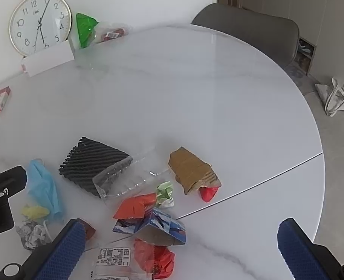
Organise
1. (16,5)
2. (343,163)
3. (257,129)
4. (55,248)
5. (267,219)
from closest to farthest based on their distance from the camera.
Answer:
(55,248), (267,219), (257,129), (16,5), (343,163)

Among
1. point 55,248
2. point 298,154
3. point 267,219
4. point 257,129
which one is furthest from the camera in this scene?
point 257,129

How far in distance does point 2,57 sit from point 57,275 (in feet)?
3.245

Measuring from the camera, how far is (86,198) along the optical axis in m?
0.400

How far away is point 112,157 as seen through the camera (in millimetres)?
431

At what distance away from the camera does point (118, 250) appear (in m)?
0.287

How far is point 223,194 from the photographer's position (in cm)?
38.5

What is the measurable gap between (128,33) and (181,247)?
2.791 feet

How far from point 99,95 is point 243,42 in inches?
21.04

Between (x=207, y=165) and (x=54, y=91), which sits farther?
(x=54, y=91)

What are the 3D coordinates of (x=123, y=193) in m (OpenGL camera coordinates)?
(-0.087, -0.095, -0.402)

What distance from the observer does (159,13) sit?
2.922 feet

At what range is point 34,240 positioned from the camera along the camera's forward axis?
31.0 cm

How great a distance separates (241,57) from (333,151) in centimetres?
111.7

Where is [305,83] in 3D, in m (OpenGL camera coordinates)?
(1.196, 0.538, -1.820)

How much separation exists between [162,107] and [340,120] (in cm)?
164.7

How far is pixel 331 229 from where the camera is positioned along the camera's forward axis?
967mm

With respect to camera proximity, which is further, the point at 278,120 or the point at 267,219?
the point at 278,120

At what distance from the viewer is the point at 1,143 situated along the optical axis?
20.91 inches

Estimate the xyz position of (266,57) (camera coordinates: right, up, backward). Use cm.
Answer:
(30.4, 27.4, -68.5)

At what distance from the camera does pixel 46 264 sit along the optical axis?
72mm

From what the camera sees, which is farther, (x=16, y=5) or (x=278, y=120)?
(x=16, y=5)

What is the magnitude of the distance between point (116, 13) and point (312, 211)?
3.031 ft
